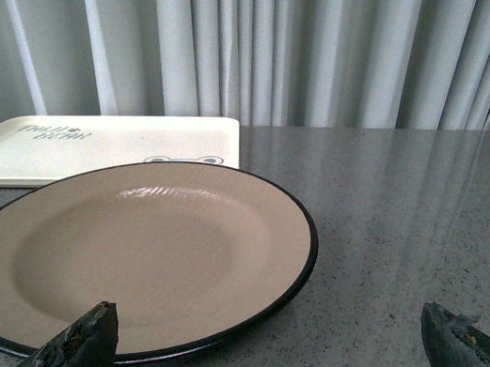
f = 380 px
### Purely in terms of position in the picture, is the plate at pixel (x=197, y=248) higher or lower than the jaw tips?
In the picture, the plate at pixel (x=197, y=248) appears higher than the jaw tips.

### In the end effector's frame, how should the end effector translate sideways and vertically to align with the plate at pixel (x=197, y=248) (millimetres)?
The sideways and vertical offset from the gripper's axis to the plate at pixel (x=197, y=248) is 34 millimetres to the left and 88 millimetres down.

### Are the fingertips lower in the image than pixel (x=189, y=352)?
No.

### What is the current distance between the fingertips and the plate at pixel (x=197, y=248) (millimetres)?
The separation between the fingertips and the plate at pixel (x=197, y=248) measures 193 millimetres.

